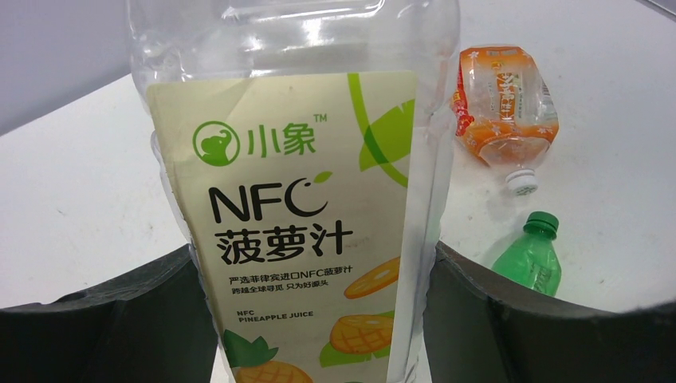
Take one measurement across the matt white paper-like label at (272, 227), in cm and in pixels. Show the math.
Physical size: about 5.0 cm
Edges: (189, 227), (402, 227)
Size in pixels = 402 - 189 = 213 px
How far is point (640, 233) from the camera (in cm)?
39.1
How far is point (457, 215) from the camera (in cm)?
41.5
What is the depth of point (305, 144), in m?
0.072
